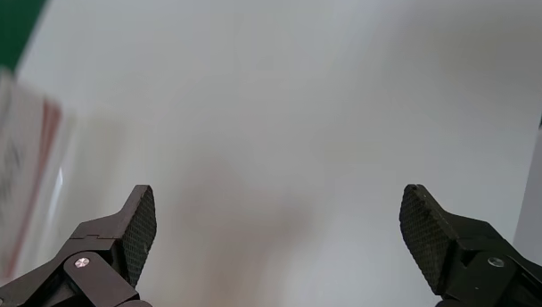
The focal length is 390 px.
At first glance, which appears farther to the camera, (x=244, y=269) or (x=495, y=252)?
(x=244, y=269)

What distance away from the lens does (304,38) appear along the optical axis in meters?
0.456

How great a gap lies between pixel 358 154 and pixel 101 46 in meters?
0.309

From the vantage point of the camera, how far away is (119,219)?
12.5 cm

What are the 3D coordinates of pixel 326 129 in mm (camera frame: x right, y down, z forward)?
(62, -26, 442)

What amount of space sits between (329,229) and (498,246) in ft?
1.022

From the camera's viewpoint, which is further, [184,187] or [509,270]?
[184,187]

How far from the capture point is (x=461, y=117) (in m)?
0.467

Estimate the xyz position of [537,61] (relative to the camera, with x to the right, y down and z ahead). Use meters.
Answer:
(0.319, -0.110, 0.491)

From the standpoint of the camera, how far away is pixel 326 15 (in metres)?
0.463

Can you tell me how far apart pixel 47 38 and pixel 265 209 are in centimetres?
30.1

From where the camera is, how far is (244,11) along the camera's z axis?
451mm

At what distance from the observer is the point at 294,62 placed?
0.450 m

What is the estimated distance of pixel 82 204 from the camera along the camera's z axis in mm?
391

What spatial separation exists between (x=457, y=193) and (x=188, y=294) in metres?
0.321

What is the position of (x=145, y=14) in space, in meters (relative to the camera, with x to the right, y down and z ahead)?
(-0.141, -0.155, 0.434)

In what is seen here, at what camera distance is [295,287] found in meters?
0.407

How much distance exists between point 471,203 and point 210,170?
0.298m

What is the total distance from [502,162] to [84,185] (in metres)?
0.472

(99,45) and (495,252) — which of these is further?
(99,45)

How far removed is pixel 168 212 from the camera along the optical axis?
1.319 ft
